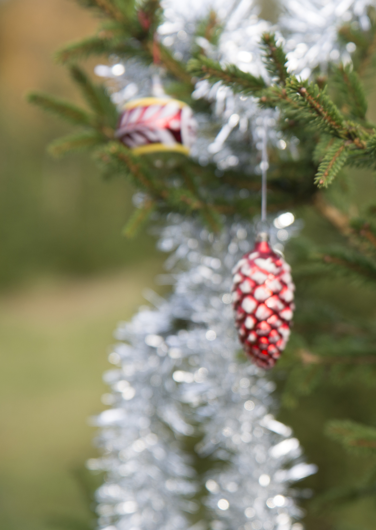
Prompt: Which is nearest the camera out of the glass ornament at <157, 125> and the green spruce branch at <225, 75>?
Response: The green spruce branch.

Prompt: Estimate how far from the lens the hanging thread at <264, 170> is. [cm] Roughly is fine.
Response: 37 cm.

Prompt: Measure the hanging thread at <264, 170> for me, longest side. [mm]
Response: 69 mm.

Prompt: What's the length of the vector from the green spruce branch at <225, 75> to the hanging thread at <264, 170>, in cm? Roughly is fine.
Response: 8 cm.

